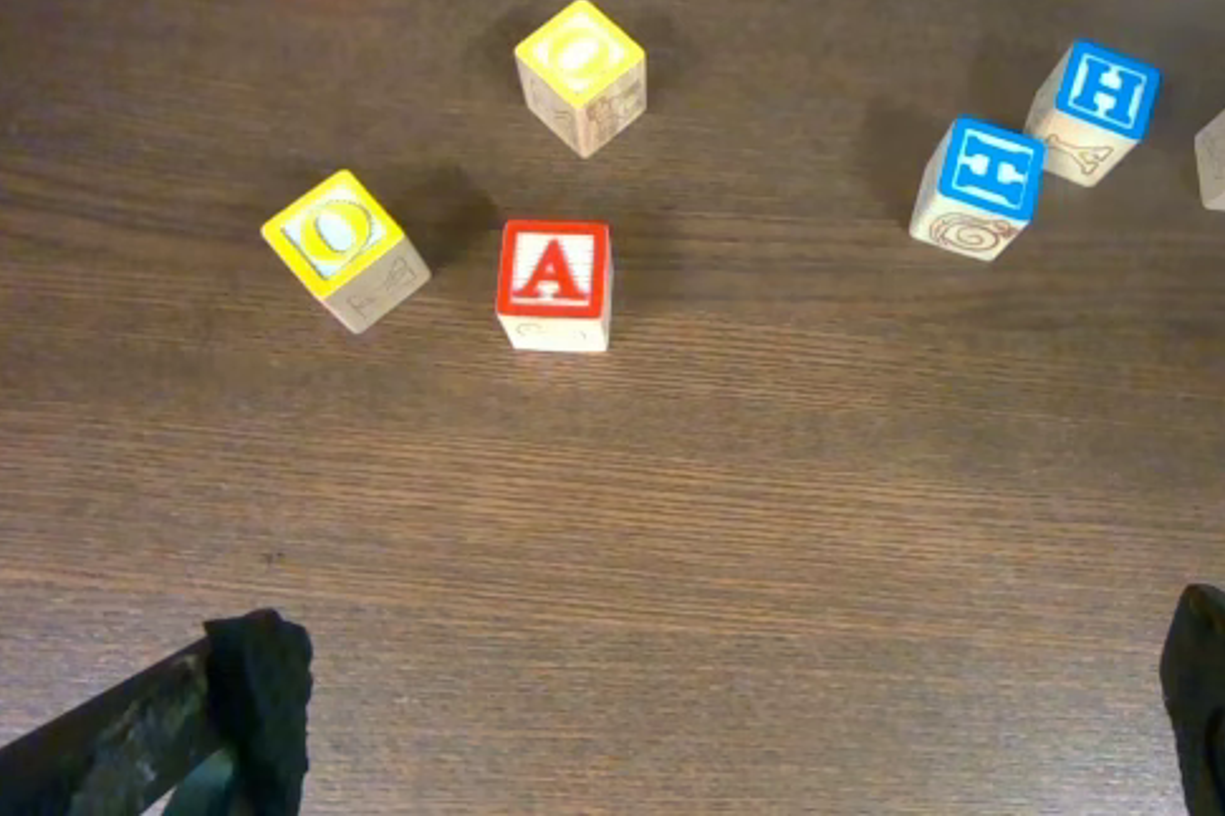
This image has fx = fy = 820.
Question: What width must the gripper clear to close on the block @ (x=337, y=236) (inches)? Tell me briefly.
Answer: Roughly 1.6 in.

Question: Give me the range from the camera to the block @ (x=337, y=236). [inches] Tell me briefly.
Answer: The block @ (x=337, y=236) sits about 9.2 in away.

